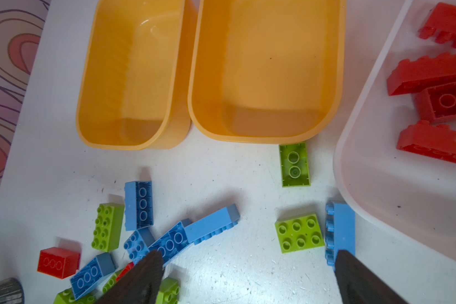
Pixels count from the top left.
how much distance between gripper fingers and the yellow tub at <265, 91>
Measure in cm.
~21.0 centimetres
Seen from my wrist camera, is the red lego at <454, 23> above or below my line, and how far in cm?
up by 11.1 centimetres
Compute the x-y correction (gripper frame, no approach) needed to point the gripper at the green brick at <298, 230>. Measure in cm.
right by 5.9 centimetres and down by 7.5 centimetres
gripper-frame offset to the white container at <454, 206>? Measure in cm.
right by 20.9 centimetres, down by 4.0 centimetres and forward by 8.1 centimetres
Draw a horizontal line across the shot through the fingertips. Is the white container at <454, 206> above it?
yes
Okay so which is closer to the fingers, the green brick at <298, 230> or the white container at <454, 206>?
the green brick
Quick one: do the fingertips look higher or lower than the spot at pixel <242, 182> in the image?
lower
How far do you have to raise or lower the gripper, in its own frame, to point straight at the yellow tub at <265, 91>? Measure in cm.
up by 4.4 centimetres
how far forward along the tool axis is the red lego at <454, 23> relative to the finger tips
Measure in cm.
~15.0 centimetres
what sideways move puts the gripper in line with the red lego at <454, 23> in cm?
right by 20.2 centimetres
